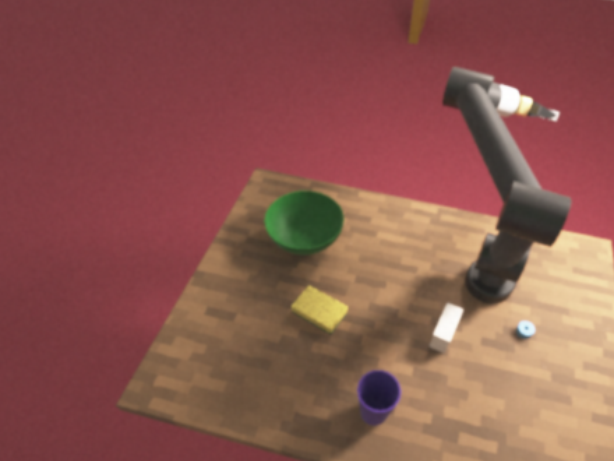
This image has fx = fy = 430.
Query: Work out how much farther the bowl seen at [304, 222] lies from the camera than the spot at pixel [335, 302] does. Answer in centimeters. Just the number.
Result: 17.8
Query: Please estimate how far the cup seen at [377, 396] lies from the sponge seen at [320, 309]. Answer in centimeters. Just the number.
Result: 21.0
Query: Give the 3D distance separating the spot at pixel [306, 338] and the spot at pixel [69, 249]. Answer in centimeters. Just the number.
Result: 177.2
Query: i need the depth for the block seen at [445, 327]
Answer in centimeters. Just the number.
Result: 80.2
Query: Is the sponge seen at [320, 309] nearer to the point the photo was taken from than the cup seen at [377, 396]? Write 1 for yes and 0 for no.
Result: 0
Query: Report the depth value at the spot at pixel [508, 229]. Answer in centimeters. Just the number.
Result: 64.8
Query: Which one is closer to the lens, the spot at pixel [69, 249] or the spot at pixel [505, 113], in this image?
Result: spot at pixel [505, 113]
Query: From where this photo was taken, how far away is the spot at pixel [366, 287]? Answer in centimeters. Just the number.
Result: 93.7
